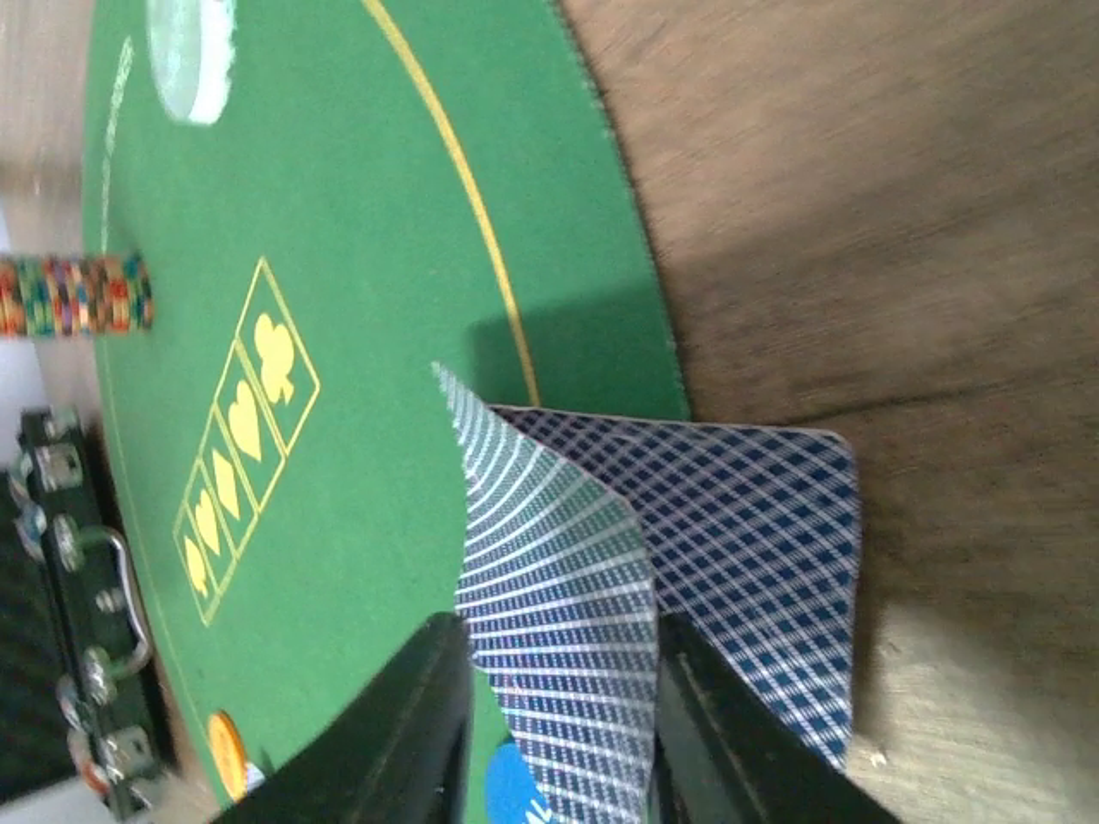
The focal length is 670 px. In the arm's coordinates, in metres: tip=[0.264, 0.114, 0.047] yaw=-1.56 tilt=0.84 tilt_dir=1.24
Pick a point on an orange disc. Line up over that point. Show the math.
Orange disc: at (230, 759)
Where the gripper would land: (663, 599)
Offset right in the image ~ -0.278 m
Offset up in the image ~ -0.196 m
Image right, in the arm's axes = (cos(yaw), sin(yaw)) = (cos(-1.56), sin(-1.56)) = (0.011, -1.000)
Image up, in the arm's axes = (-sin(yaw), cos(yaw)) = (1.000, 0.011)
Move = offset right * image right + offset up * image up = -0.278 * (0.011, -1.000) + (-0.196) * (1.000, 0.011) = (-0.199, 0.276) m
Goal = tip + move = (0.264, 0.114) + (-0.199, 0.276) = (0.065, 0.390) m
Length of the move = sqrt((-0.199)**2 + 0.276**2) = 0.340 m
Lined up already (within 0.02 m)? 0.340 >= 0.02, so no
